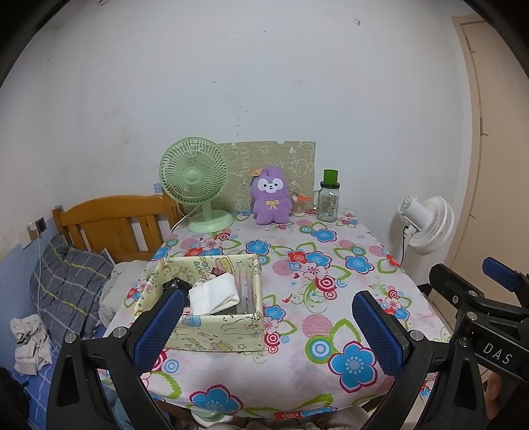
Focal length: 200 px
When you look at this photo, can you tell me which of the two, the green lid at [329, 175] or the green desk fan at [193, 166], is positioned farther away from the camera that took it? green lid
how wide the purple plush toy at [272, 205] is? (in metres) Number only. 0.127
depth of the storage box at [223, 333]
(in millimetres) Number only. 258
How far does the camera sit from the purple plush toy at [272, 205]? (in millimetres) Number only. 704
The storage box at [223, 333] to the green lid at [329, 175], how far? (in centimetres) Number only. 59.9
